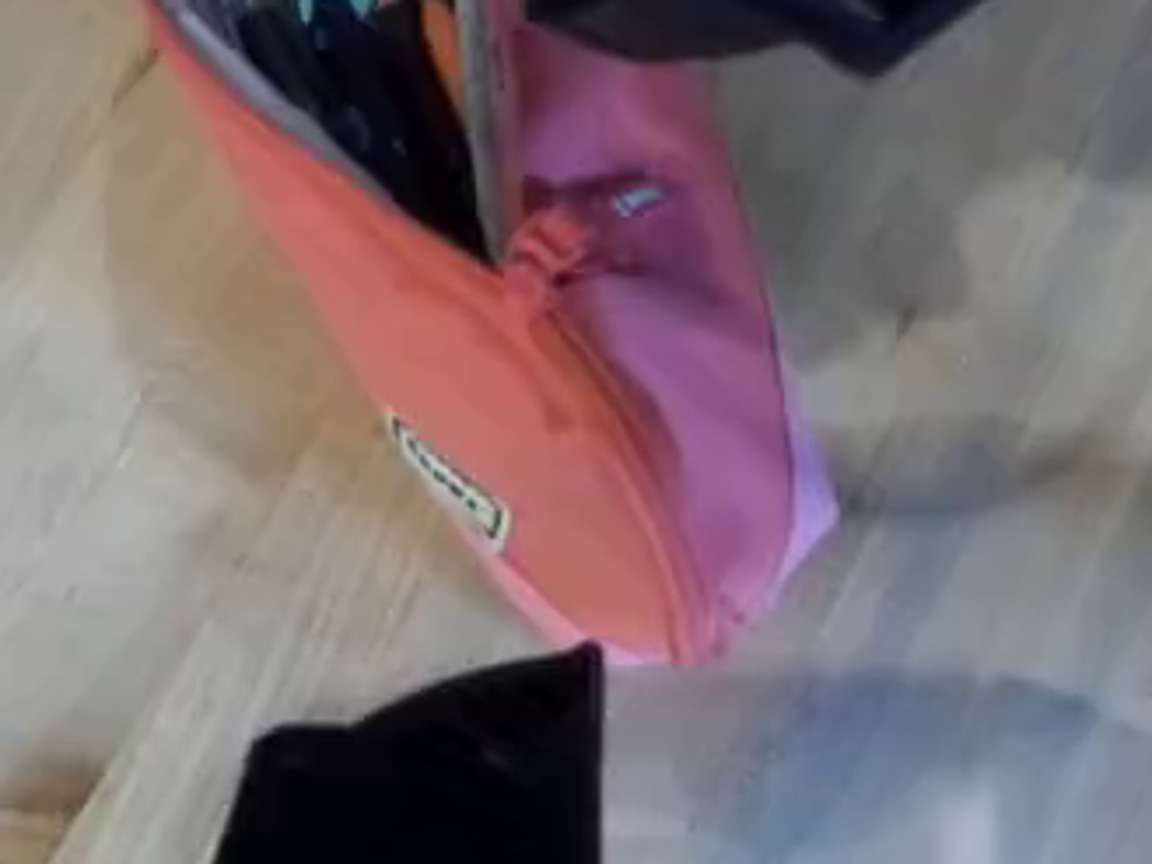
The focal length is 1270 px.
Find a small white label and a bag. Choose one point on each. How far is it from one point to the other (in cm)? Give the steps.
Small white label: at (456, 491), depth: about 28.5 cm
Bag: at (572, 376), depth: about 23.5 cm
Offset across the image: about 3.2 cm
Depth offset = 28.5 - 23.5 = 5.0 cm
Total distance = sqrt(offset across the image^2 + depth offset^2) = sqrt(3.2^2 + 5.0^2) = 5.9 cm
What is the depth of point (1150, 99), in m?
0.345
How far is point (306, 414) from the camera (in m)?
0.325
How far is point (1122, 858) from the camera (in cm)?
30.9
